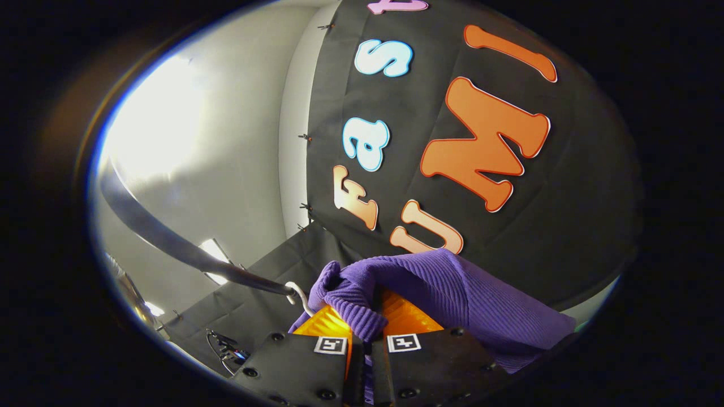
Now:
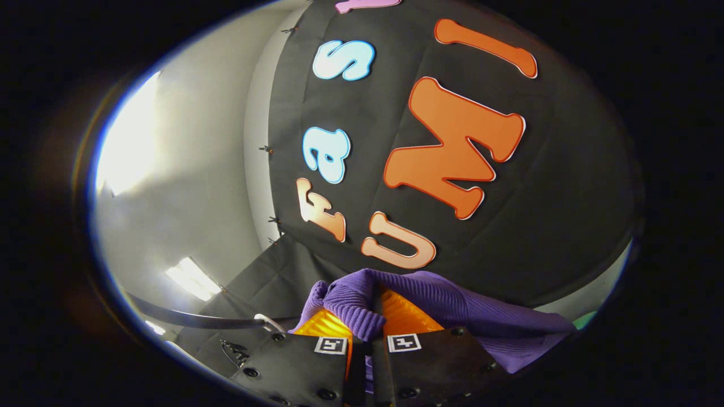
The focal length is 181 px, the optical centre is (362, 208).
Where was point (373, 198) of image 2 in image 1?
[407, 186]
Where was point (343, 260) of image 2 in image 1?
[369, 249]
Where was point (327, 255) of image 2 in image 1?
[354, 244]
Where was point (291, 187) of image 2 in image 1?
[327, 174]
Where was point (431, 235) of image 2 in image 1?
[460, 227]
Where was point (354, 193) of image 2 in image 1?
[389, 181]
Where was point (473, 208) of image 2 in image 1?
[502, 201]
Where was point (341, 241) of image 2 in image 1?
[371, 229]
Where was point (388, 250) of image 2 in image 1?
[417, 241]
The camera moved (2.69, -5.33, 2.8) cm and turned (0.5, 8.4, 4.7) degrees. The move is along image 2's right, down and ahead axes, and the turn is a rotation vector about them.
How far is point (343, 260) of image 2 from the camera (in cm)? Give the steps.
In image 1: (369, 249)
Lens distortion: too large to triangulate
Estimated depth ~ 101.9 cm
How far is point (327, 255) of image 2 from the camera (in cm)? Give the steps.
In image 1: (354, 244)
Lens distortion: too large to triangulate
Estimated depth ~ 106.9 cm
